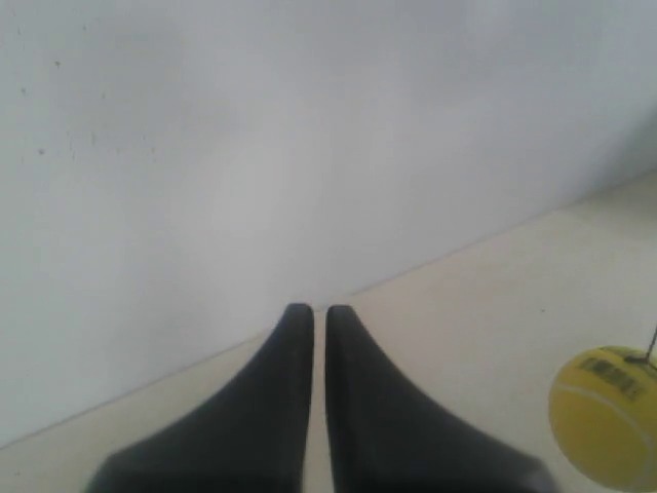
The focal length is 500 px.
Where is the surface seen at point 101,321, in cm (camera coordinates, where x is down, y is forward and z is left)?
(9.6, 49.6, 21.9)

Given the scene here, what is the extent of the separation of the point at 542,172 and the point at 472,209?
6.18 inches

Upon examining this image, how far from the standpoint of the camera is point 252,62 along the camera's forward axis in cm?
45.8

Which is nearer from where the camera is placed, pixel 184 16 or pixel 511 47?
pixel 184 16

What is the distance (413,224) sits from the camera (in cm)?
72.6

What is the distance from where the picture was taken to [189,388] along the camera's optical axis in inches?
23.10

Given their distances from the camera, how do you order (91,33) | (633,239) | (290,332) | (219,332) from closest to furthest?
(290,332), (91,33), (219,332), (633,239)

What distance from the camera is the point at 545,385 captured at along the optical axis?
564mm

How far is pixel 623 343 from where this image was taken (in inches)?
24.34

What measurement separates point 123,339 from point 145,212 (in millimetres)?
146

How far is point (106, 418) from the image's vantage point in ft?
1.819

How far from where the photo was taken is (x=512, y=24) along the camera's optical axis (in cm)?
65.1

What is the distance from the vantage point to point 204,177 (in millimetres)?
484

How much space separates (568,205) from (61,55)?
855 millimetres

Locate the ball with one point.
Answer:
[608,417]

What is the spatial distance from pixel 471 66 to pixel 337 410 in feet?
2.071

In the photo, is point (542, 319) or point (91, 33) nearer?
point (91, 33)

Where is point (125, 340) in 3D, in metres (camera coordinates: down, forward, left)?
(0.120, 0.523, 0.206)
